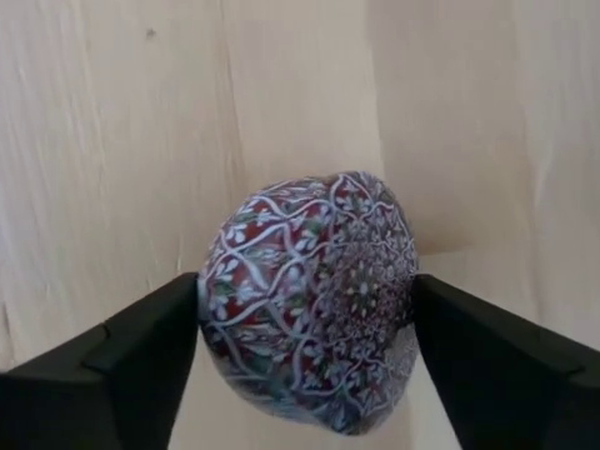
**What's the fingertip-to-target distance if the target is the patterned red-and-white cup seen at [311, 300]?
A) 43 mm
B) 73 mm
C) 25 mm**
C

